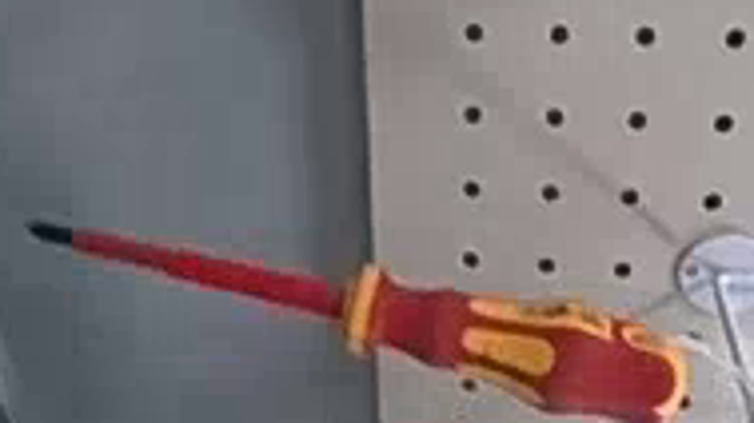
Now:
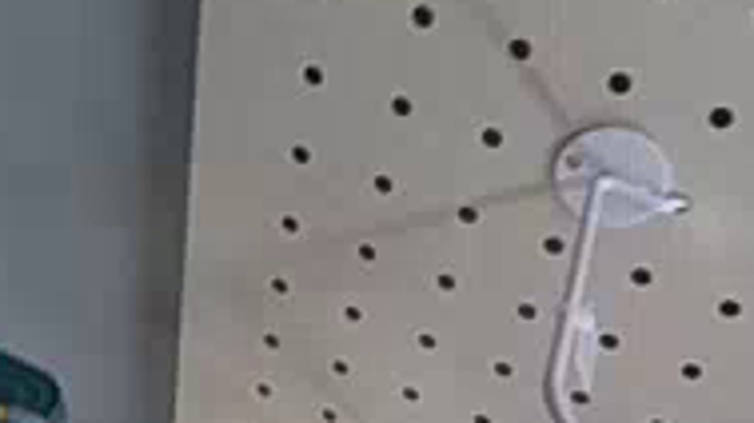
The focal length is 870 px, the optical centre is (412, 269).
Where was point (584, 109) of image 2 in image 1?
[689, 229]
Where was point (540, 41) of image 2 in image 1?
[644, 187]
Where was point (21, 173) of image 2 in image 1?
[214, 411]
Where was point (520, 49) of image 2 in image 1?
[630, 197]
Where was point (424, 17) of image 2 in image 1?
[550, 194]
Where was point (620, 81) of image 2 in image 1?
[713, 200]
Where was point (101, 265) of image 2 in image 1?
out of view
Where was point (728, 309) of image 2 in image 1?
out of view
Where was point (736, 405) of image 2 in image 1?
out of view
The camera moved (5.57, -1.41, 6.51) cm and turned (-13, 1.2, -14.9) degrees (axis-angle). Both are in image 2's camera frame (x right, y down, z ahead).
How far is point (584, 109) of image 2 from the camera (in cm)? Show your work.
In image 1: (689, 229)
Lens distortion: small
Corrected for the turn = (689, 229) rotated by (13, -1.2, 14.9) degrees = (703, 102)
Shift in x = 703 - 584 = 119 px
Pixels from centre = 703 - 412 = 291 px
Depth = (focal length · move right - pixels from centre · move ahead) / shift = (870 · 5.57 - 291 · 6.51) / 119 = (4845.9 - 1894.41) / 119 = 2951.49 / 119 = 24.8 cm
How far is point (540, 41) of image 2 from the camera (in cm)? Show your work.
In image 1: (644, 187)
Lens distortion: small
Corrected for the turn = (644, 187) rotated by (13, -1.2, 14.9) degrees = (673, 47)
Shift in x = 673 - 540 = 133 px
Pixels from centre = 673 - 412 = 261 px
Depth = (focal length · move right - pixels from centre · move ahead) / shift = (870 · 5.57 - 261 · 6.51) / 133 = (4845.9 - 1699.11) / 133 = 3146.79 / 133 = 23.7 cm
